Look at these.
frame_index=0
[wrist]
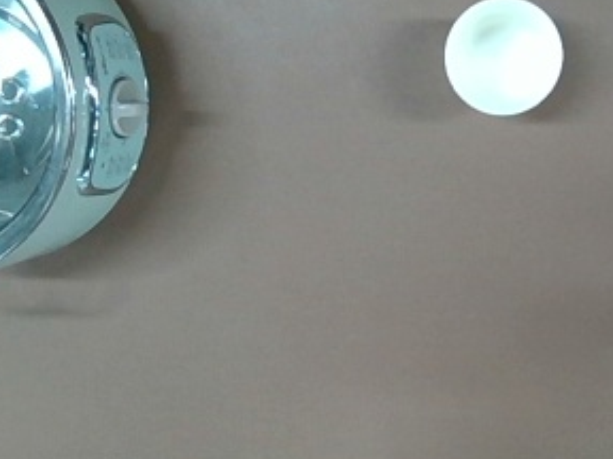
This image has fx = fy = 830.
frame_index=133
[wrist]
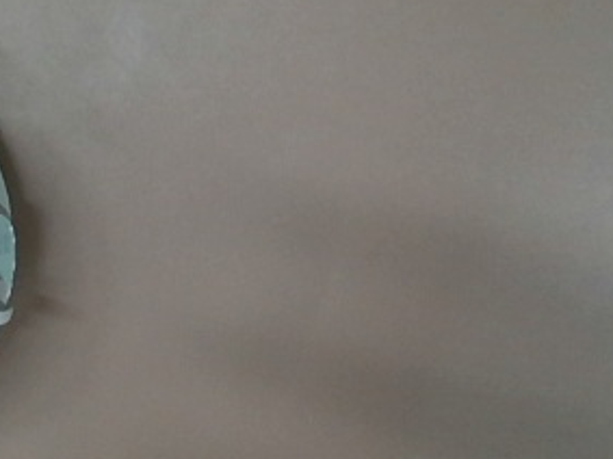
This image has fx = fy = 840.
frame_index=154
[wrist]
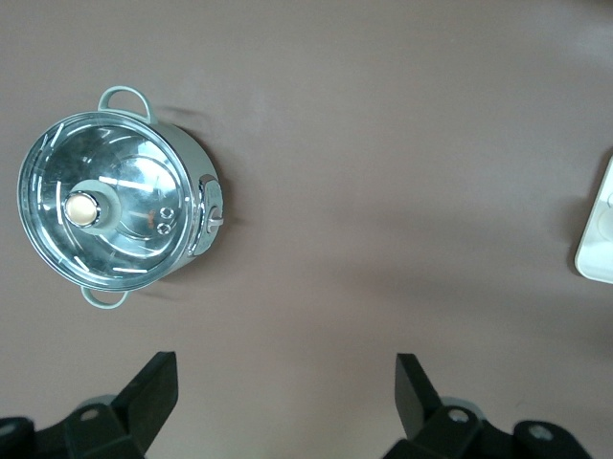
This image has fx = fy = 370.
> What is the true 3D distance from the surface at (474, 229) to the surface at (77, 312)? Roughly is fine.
0.71 meters
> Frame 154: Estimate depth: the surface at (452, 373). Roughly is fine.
0.65 meters
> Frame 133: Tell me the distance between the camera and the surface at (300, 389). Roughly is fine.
0.60 meters
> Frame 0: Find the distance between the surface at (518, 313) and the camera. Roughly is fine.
0.63 meters
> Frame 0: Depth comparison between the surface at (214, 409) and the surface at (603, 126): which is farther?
the surface at (214, 409)
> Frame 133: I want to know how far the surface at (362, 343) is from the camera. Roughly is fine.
0.59 meters
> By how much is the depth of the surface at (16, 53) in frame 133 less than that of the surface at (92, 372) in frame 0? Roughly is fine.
0.16 meters
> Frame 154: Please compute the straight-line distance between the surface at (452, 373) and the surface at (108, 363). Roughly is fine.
0.63 meters
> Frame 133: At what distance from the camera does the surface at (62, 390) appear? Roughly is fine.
0.59 meters
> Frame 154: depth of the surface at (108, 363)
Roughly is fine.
0.68 meters
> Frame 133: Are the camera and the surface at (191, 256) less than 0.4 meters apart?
nope
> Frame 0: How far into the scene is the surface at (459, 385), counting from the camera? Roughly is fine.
0.65 meters
